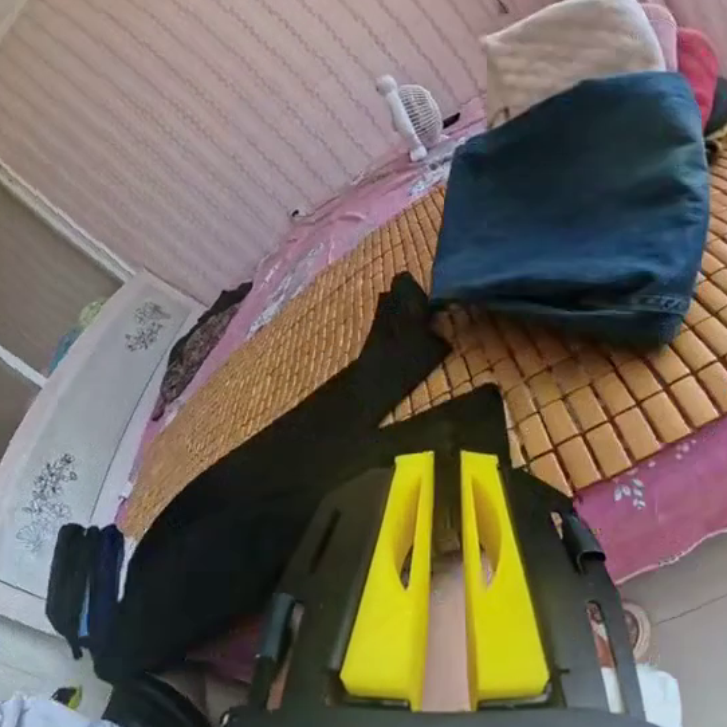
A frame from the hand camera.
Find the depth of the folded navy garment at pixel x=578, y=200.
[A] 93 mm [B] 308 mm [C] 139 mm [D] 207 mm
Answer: [B]
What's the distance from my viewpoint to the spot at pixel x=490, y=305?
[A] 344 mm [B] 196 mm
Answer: [A]
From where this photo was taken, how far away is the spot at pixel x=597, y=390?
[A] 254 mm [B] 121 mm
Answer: [A]
